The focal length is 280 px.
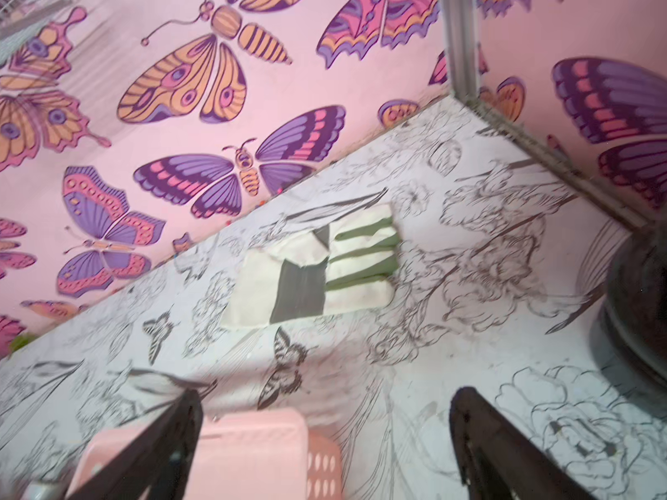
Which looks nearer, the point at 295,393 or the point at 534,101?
the point at 295,393

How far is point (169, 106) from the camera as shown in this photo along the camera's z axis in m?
0.423

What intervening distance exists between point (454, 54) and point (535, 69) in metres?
0.147

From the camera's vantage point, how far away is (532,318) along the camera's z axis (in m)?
0.253

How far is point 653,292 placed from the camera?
15.7 cm

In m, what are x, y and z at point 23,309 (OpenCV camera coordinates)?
(-0.691, 0.124, 0.610)

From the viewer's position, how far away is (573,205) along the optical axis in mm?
288

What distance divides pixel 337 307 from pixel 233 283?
7.81 inches

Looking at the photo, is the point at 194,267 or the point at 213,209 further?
the point at 213,209

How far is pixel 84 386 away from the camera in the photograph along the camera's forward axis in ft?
1.532

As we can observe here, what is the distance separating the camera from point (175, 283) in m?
0.511

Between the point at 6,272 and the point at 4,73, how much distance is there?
386 mm

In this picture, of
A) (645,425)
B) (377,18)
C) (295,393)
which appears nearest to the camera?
(645,425)

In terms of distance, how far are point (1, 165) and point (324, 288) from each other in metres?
0.534

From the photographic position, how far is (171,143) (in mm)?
457

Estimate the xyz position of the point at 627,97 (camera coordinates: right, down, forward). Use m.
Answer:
(0.272, -0.132, 0.264)

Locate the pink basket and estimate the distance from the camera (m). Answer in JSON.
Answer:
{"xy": [324, 467], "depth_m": 0.224}

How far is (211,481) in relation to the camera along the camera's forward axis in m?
0.064
